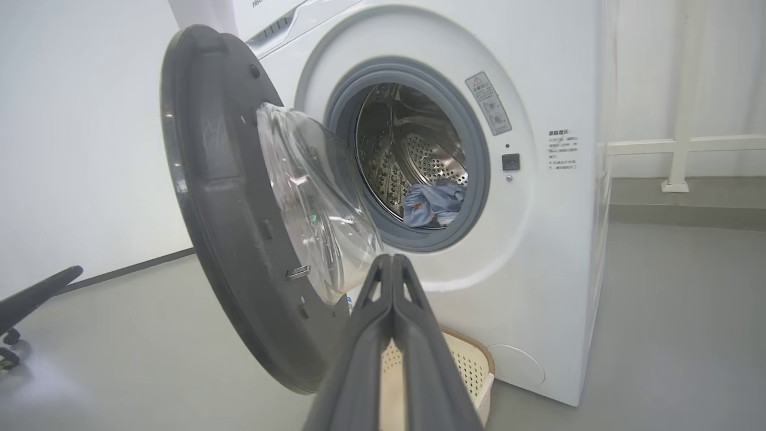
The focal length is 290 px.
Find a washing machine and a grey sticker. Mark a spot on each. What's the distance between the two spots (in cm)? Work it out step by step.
Washing machine: pixel (447, 90), depth ~ 39.7 cm
Grey sticker: pixel (480, 85), depth ~ 37.0 cm
Difference in the image plane ~ 3.6 cm
Depth difference = 39.7 - 37.0 = 2.7 cm
Straight-line distance = sqrt(difference in the image plane**2 + depth difference**2) = sqrt(3.6**2 + 2.7**2) = 4.5 cm
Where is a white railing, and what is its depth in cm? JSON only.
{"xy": [684, 144], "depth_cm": 93.8}
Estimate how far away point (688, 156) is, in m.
0.983
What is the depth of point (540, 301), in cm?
44.7
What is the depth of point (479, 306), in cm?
52.4
